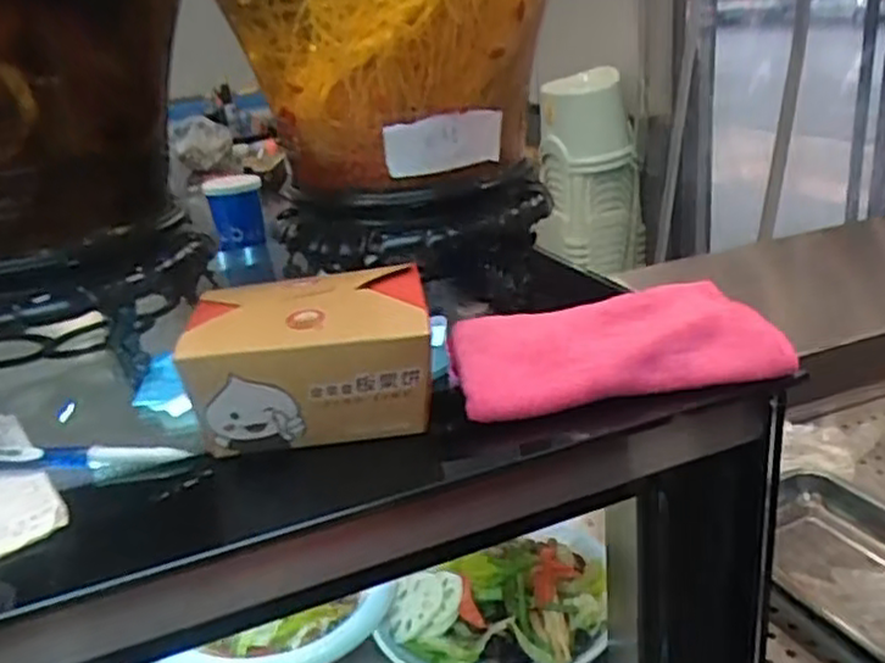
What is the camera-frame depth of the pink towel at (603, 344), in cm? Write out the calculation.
Edge pixels: (455, 378), (777, 328)
Actual span across the view ≈ 19.5 cm
Apparent span = √((777 - 455)² + (378 - 328)²) = 326 px
Focal length ≈ 790 px
Depth = focal length · actual span / apparent span = 790 · 19.5 / 326 = 47.3 cm
